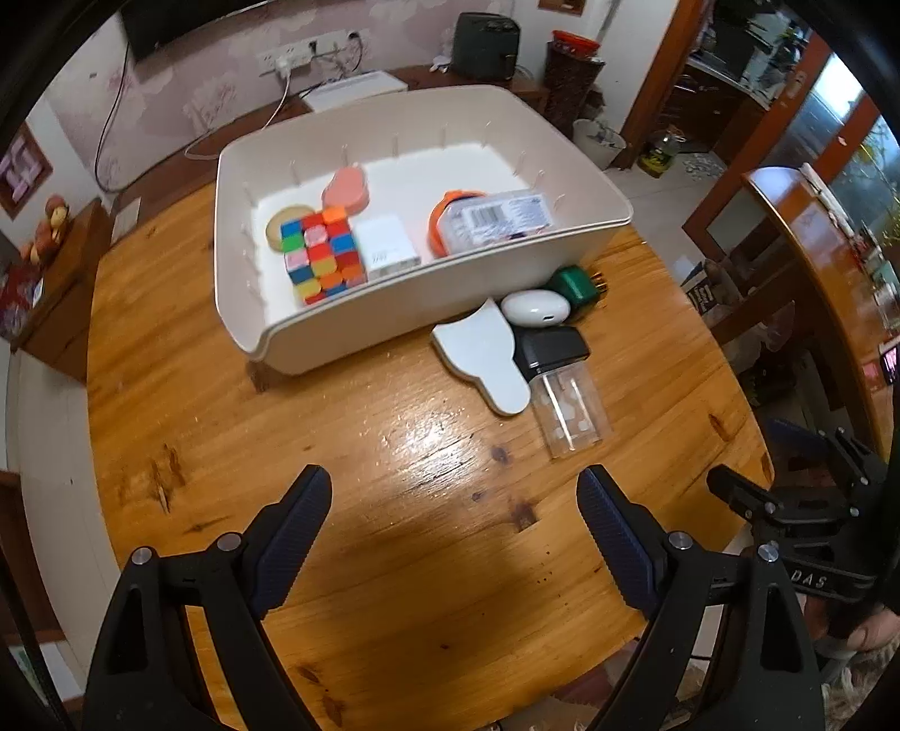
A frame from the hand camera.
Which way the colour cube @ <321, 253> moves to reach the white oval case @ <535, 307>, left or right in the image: right.
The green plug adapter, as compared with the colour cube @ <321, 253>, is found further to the right in the image.
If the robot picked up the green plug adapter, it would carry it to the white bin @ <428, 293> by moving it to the left in the frame.
